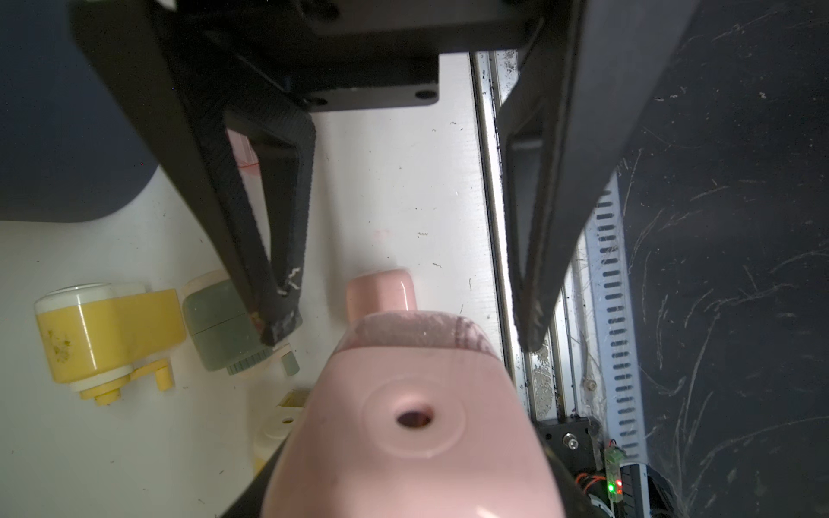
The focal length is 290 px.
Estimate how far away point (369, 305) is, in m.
0.214
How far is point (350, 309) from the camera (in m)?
0.215
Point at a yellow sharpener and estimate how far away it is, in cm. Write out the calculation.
Position in the image: (105, 324)
Endpoints: (101, 283), (125, 384)
Size in pixels = √((125 − 101)² + (384 − 283)²) = 104 px
True size ≈ 7.7 cm
Depth = focal length × true size / size in pixels = 290 × 7.7 / 104 = 21.5 cm
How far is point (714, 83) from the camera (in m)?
0.291
